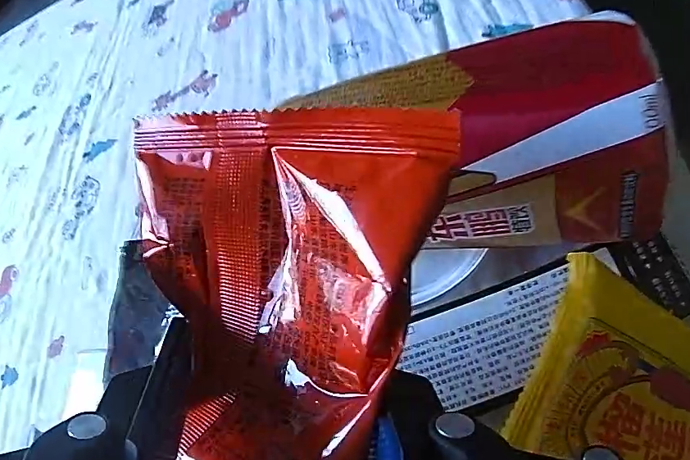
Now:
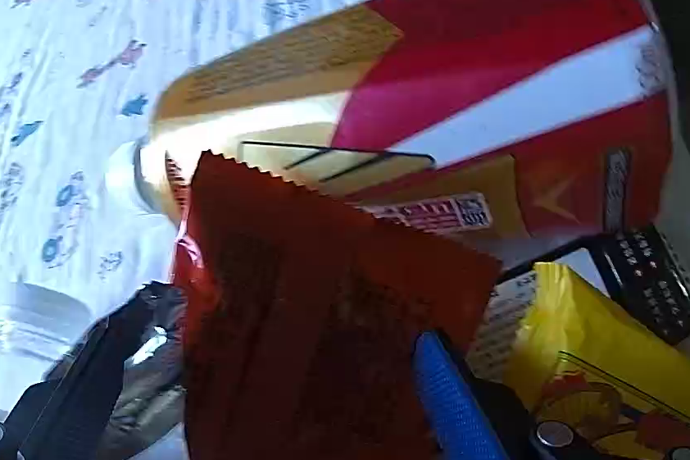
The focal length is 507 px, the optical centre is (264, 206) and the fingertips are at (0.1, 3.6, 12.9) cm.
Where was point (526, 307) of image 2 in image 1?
[560, 292]
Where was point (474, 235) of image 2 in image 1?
[520, 239]
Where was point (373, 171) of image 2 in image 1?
[449, 185]
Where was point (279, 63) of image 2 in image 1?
[375, 99]
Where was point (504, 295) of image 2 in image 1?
[542, 284]
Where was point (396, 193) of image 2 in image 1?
[464, 202]
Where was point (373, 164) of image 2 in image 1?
[449, 180]
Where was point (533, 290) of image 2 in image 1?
[565, 278]
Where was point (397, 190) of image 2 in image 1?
[466, 200]
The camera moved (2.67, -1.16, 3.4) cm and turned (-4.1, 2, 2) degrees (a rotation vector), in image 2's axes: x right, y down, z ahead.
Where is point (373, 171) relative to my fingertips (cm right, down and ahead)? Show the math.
In image 1: (449, 185)
Lens distortion: too large to triangulate
Estimated depth ~ 11.1 cm
Right of the camera = (x - centre x) * depth / focal length = (373 - 264) * 11.1 / 507 = 2.4 cm
Down from the camera = (y - centre y) * depth / focal length = (171 - 206) * 11.1 / 507 = -0.8 cm
Offset = (right, down, depth) - fingertips = (2.4, -0.8, 11.1) - (0.1, 3.6, 12.9) = (2.3, -4.4, -1.8) cm
Between the fingers? no
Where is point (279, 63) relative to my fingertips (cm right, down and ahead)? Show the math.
In image 1: (375, 99)
Lens distortion: small
Without the rotation = (375, 99) rotated by (4.1, -2, -2) degrees = (354, 58)
Shift in x = 354 - 279 = 75 px
Pixels from centre = 354 - 264 = 90 px
Depth = (focal length * move right - pixels from centre * move ahead) / shift = (507 * 2.67 - 90 * 3.4) / 75 = (1353.69 - 306) / 75 = 1047.69 / 75 = 14.0 cm
Right of the camera = (x - centre x) * depth / focal length = (279 - 264) * 14.0 / 507 = 0.4 cm
Down from the camera = (y - centre y) * depth / focal length = (63 - 206) * 14.0 / 507 = -3.9 cm
Offset = (right, down, depth) - fingertips = (0.4, -3.9, 14.0) - (0.1, 3.6, 12.9) = (0.3, -7.5, 1.1) cm
Between the fingers? no
